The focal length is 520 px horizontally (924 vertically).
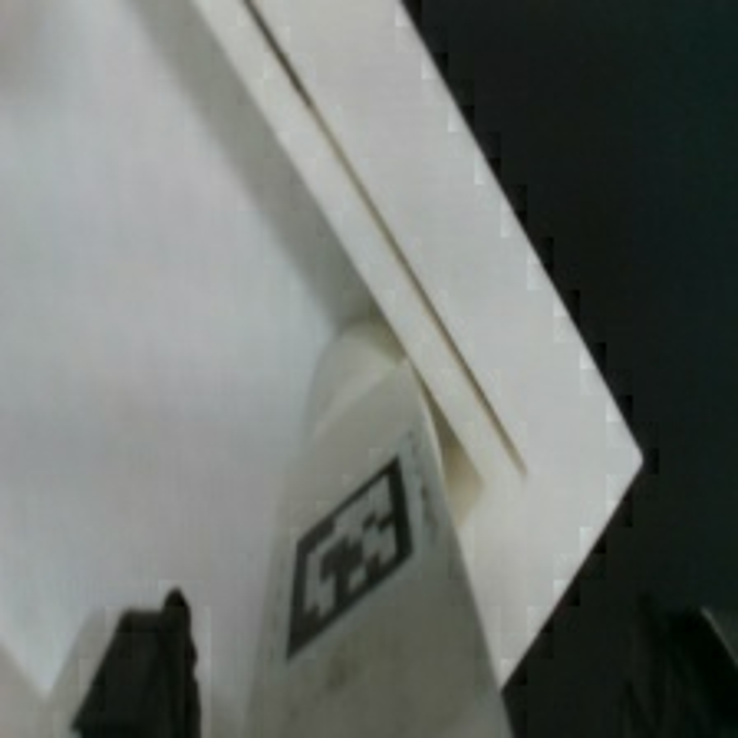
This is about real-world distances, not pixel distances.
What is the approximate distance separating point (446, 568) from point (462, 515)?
5.7 cm

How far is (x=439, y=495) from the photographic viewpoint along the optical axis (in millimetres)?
80

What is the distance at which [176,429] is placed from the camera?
0.472 feet

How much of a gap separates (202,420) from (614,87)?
0.121m

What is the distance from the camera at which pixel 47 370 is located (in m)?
0.140

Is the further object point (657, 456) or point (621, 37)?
point (657, 456)

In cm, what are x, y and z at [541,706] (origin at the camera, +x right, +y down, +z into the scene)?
(5.4, 6.3, 16.9)

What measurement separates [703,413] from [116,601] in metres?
0.174

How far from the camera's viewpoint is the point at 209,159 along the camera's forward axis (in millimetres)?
133

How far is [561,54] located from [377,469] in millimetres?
82

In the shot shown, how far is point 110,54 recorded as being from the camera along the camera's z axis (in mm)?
128

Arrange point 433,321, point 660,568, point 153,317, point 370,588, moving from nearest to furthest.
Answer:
point 370,588, point 433,321, point 153,317, point 660,568

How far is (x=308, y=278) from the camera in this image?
0.455ft

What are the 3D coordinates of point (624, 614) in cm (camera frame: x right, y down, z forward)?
(7.9, 4.5, 16.5)

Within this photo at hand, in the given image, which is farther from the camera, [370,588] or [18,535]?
[18,535]

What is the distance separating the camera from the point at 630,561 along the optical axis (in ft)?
0.530

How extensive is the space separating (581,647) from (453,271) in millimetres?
94

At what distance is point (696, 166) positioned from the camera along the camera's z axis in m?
0.140

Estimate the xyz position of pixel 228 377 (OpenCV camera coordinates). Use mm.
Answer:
(-40, 2, 142)

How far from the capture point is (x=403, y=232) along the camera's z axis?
113 mm

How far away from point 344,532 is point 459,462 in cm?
4.5

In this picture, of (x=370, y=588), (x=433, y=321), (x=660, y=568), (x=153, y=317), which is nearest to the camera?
(x=370, y=588)
